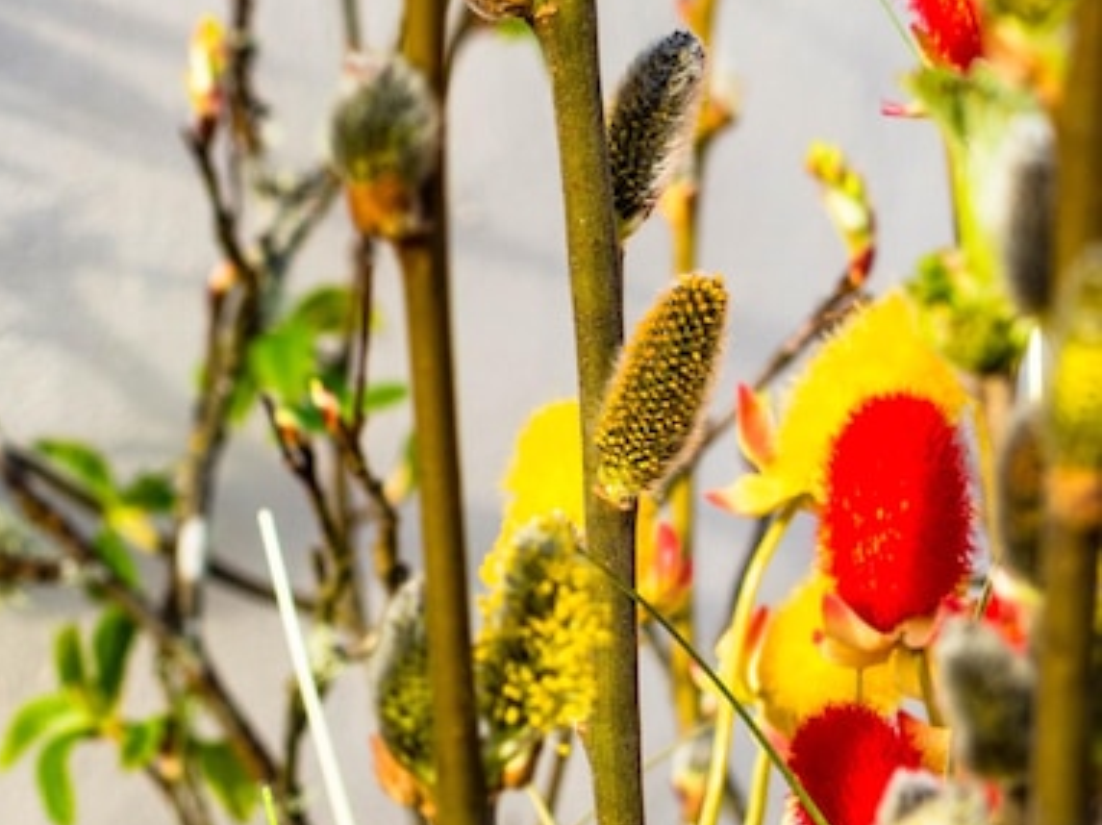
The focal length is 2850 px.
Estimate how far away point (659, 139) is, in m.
0.375
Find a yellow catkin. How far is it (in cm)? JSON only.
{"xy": [659, 387], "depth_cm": 36.2}
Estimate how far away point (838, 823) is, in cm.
40.6
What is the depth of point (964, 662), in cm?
29.7
